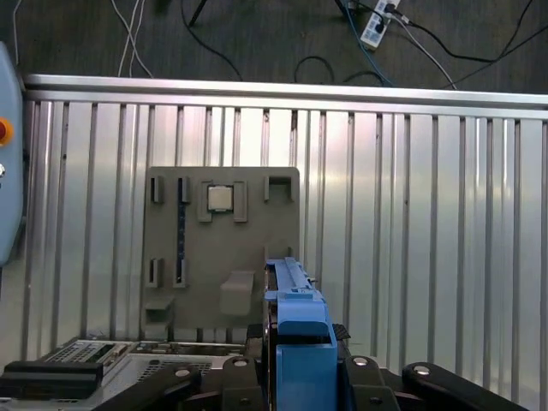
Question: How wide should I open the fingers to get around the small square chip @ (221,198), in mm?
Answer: 33mm

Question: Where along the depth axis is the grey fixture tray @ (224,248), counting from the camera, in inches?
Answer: 18.0in

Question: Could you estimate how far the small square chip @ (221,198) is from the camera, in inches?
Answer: 17.8in

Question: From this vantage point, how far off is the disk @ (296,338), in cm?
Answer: 12.3cm

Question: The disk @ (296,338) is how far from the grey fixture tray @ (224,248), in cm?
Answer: 34.3cm

